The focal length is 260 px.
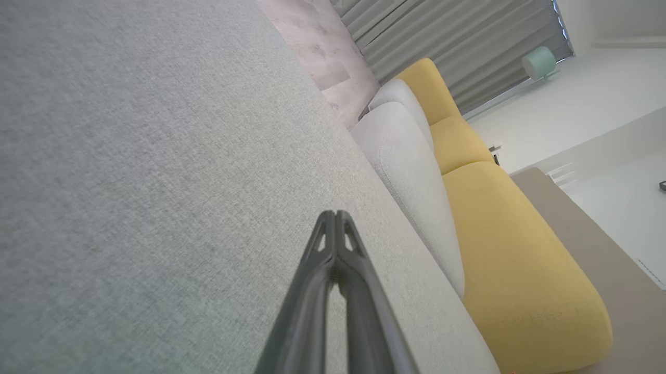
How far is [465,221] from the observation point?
3.777 feet

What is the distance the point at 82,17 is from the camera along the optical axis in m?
0.142

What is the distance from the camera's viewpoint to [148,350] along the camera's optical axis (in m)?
0.107

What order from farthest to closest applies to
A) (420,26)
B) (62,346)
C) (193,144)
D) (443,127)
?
1. (420,26)
2. (443,127)
3. (193,144)
4. (62,346)

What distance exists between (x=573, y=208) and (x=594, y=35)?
2.788m

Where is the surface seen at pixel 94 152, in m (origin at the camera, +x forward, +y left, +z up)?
(0.120, 0.117, 0.022)

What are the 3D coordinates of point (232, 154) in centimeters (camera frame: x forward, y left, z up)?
(18.8, 7.4, 3.2)

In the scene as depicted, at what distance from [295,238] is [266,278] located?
0.043 metres

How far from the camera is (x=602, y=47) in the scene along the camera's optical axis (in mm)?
2449

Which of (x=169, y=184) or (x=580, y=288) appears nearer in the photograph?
(x=169, y=184)

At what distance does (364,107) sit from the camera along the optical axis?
2.166m

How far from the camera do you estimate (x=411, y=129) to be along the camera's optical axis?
1169 mm

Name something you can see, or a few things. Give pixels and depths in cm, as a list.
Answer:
- yellow sofa (510, 250): 89.2 cm

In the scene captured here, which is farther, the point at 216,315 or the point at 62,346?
the point at 216,315

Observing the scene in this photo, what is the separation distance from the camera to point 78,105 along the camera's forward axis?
0.122m

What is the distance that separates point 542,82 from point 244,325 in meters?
3.654

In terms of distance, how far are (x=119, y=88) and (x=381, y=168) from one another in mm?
552

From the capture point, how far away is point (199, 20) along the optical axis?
232mm
